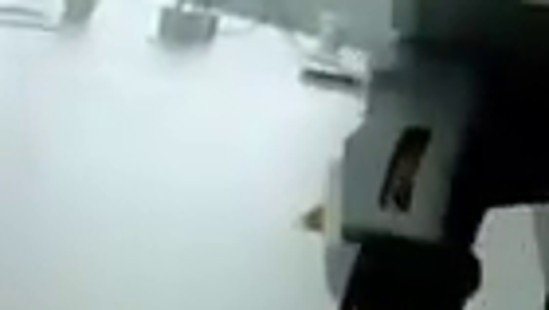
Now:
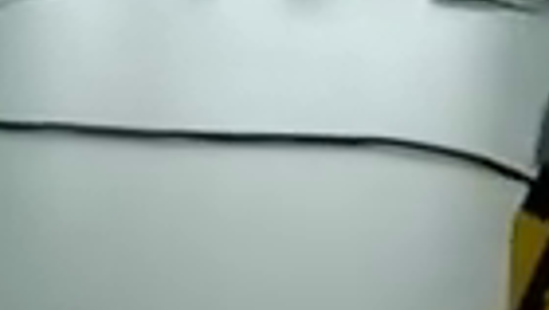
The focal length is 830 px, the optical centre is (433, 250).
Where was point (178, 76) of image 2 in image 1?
[39, 125]
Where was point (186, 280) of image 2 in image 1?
out of view
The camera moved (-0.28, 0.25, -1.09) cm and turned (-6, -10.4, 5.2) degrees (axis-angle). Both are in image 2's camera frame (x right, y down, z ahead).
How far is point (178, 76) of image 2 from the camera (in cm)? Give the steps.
Match in image 1: (39, 125)
Lens distortion: too large to triangulate
Depth ≈ 72.6 cm
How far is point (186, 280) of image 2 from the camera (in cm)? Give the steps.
Match in image 1: out of view, so can't triangulate
Depth ≈ 40.2 cm
